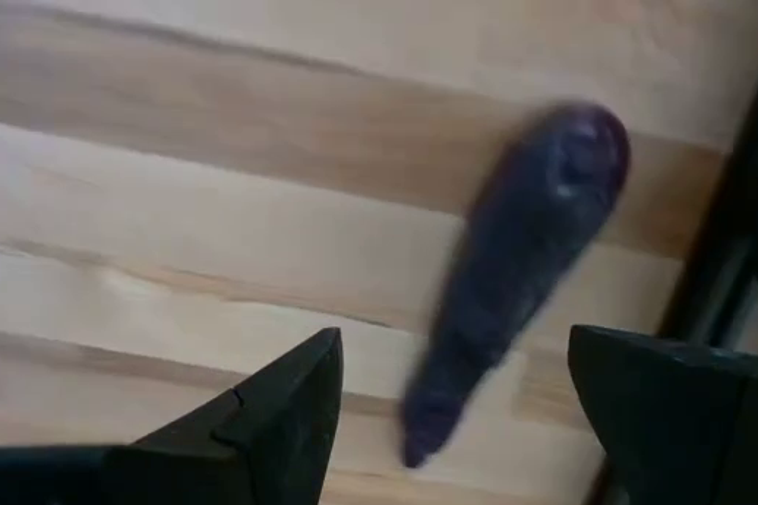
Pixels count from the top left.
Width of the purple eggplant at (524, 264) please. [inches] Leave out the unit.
1.5
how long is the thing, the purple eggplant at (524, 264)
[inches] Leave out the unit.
5.6
